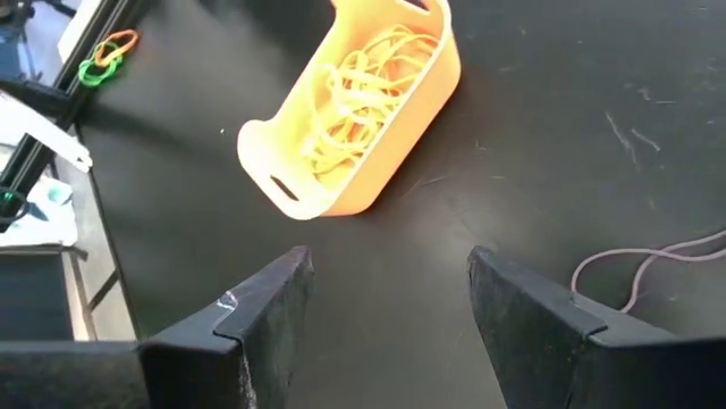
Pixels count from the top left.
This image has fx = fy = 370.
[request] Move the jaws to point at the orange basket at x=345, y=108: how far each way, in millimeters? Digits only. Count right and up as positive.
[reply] [-22, +26]
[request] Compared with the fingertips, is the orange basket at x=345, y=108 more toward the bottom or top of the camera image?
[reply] top
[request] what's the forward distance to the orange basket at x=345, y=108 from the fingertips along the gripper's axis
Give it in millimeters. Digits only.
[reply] 178
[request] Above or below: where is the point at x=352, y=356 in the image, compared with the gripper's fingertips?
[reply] below
